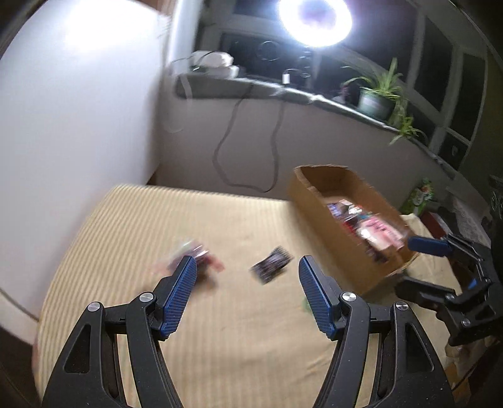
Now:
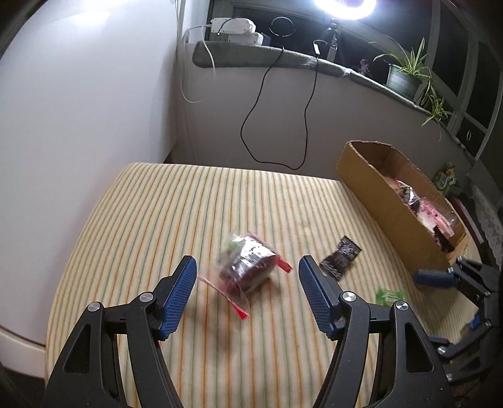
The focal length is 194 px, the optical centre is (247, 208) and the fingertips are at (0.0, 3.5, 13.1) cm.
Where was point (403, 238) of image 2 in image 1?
[340, 251]
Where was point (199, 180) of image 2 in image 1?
[166, 201]
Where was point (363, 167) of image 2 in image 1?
[304, 189]
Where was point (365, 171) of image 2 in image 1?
[307, 193]
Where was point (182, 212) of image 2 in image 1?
[152, 227]
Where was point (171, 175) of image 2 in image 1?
[146, 196]
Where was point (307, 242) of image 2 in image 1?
[243, 251]
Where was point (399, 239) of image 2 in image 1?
[337, 252]
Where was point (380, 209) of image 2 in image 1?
[321, 226]
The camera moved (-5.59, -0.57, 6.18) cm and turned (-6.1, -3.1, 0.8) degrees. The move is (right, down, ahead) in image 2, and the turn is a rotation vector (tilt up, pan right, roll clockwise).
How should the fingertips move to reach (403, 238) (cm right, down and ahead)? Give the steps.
In image 1: (340, 251)
Lens distortion: too large to triangulate
Estimated depth ≈ 19.4 cm
Right of the camera ≈ 20.8 cm
Down from the camera ≈ 4.1 cm
From the fingertips = (right, down, depth) − fingertips = (20.8, 4.1, 19.4) − (0.0, 3.5, 13.1) = (20.8, 0.6, 6.3) cm
If I closed now, would that point be between the fingertips? no
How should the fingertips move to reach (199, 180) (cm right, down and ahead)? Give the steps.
In image 1: (166, 201)
Lens distortion: too large to triangulate
Estimated depth ≈ 24.9 cm
Right of the camera ≈ -6.5 cm
Down from the camera ≈ -3.6 cm
From the fingertips = (right, down, depth) − fingertips = (-6.5, -3.6, 24.9) − (0.0, 3.5, 13.1) = (-6.5, -7.1, 11.8) cm
If I closed now, would that point be between the fingertips? no
